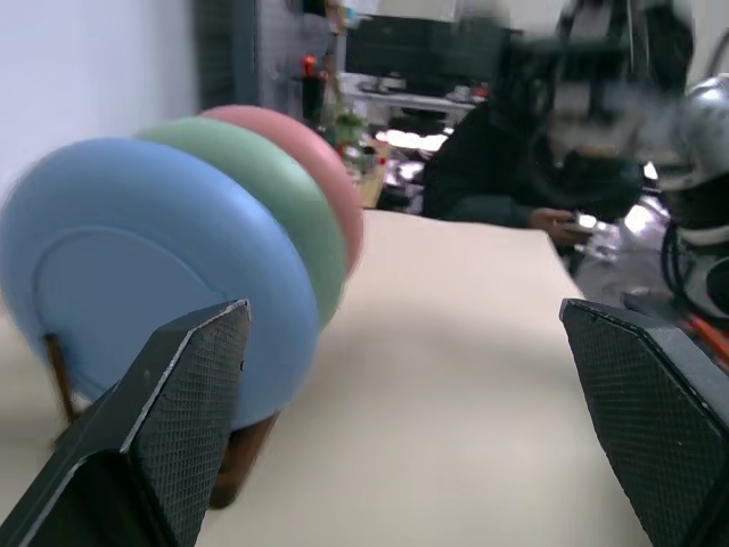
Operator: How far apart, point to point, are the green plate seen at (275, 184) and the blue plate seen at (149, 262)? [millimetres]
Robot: about 89 mm
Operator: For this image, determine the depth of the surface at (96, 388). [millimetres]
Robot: about 268 mm
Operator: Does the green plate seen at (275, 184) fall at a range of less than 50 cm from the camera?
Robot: yes
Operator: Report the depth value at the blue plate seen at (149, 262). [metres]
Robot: about 0.216 m
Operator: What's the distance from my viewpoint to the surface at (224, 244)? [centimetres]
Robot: about 20.6 cm
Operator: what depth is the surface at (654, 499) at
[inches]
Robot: about 2.7 in
